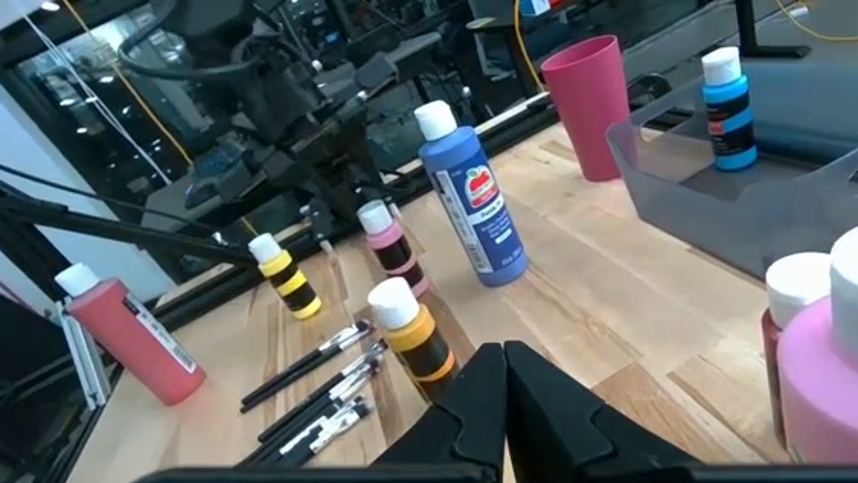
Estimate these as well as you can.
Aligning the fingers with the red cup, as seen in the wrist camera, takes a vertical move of 7.4 cm up.
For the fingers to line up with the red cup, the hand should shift 10.0 cm to the right.
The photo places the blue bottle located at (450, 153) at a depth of 38.5 cm.
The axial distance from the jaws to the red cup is 40.4 cm.
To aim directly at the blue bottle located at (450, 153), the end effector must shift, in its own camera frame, up.
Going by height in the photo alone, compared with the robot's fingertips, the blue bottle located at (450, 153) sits higher.
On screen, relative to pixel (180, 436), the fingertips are higher.
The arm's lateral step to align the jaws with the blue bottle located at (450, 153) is 2.2 cm to the left.
